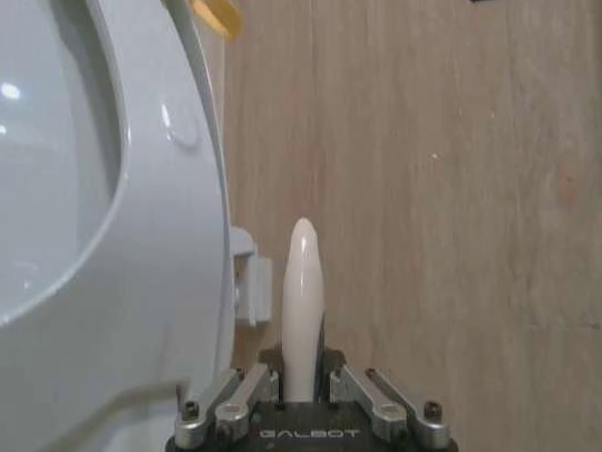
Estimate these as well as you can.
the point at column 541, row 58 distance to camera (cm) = 43
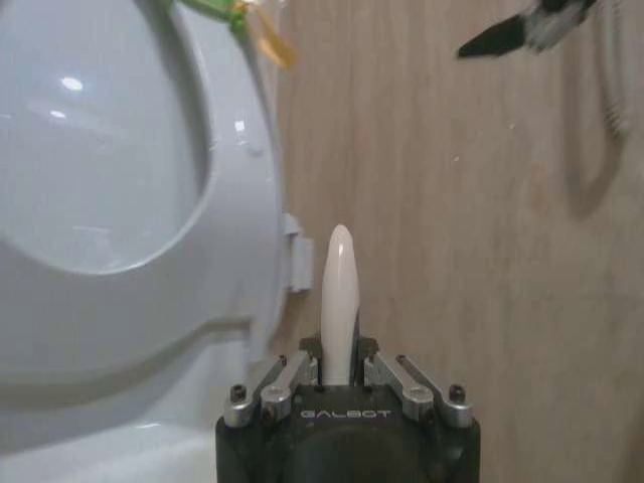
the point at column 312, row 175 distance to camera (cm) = 74
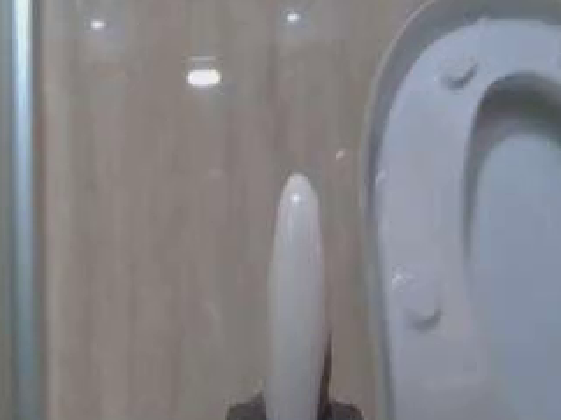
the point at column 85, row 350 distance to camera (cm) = 75
